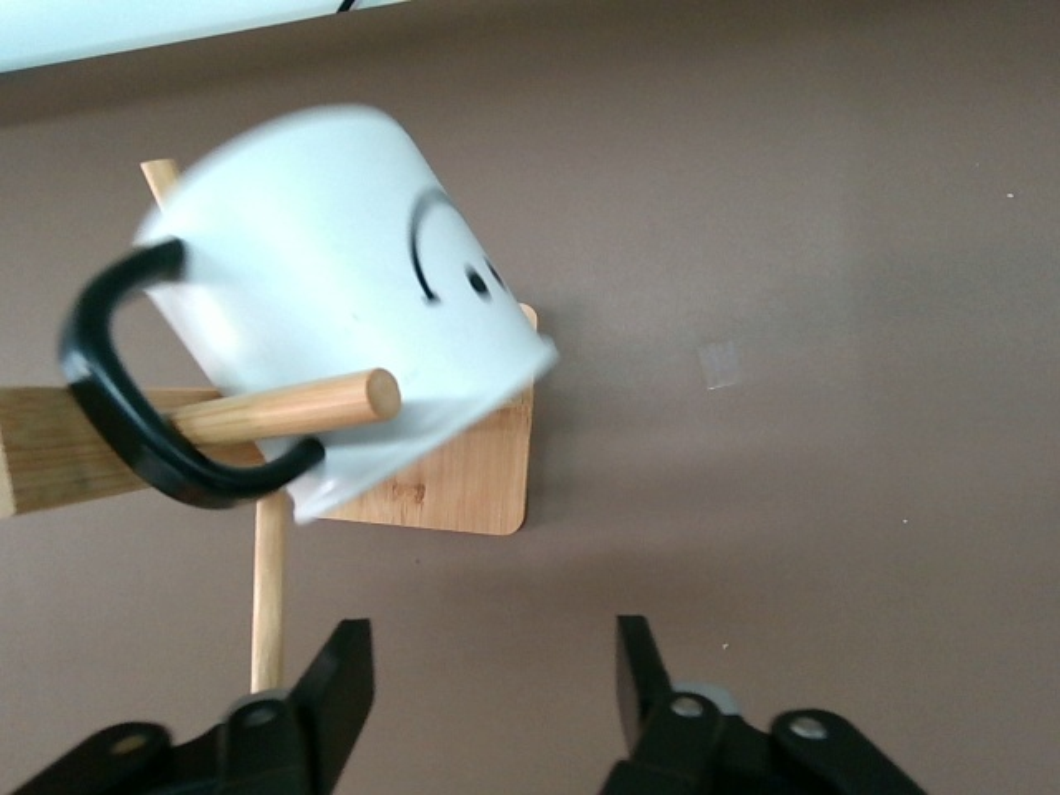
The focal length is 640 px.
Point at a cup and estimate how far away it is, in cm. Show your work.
Location: (332, 265)
Opposite edges: (231, 141), (436, 447)
Span in the image = sqrt((436 - 231)^2 + (447 - 141)^2) = 368 px
Actual span ≈ 8.5 cm
Distance = focal length * actual span / span in the image = 640 * 8.5 / 368 = 14.8 cm
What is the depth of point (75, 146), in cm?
48.1
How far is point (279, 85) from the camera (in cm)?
46.6
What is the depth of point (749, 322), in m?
0.437
